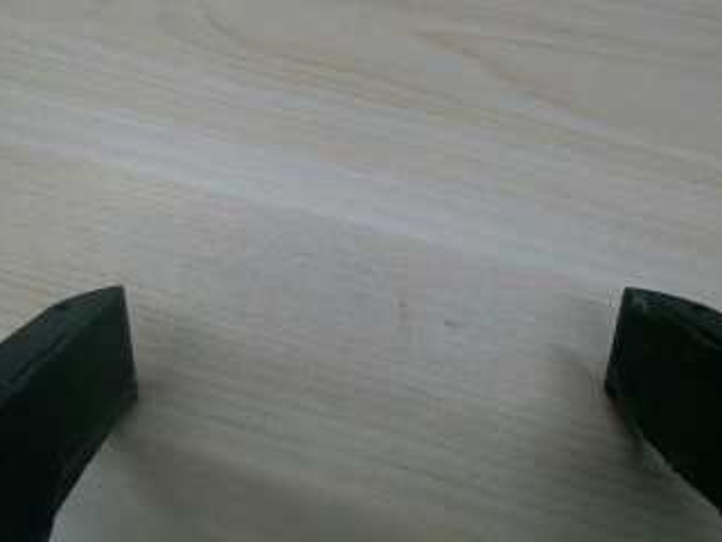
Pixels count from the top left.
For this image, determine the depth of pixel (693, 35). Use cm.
~15.3 cm
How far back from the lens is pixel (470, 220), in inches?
~4.7 in
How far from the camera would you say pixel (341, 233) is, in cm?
~11.5 cm
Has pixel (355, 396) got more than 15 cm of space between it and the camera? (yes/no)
no
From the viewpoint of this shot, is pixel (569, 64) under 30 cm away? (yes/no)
yes
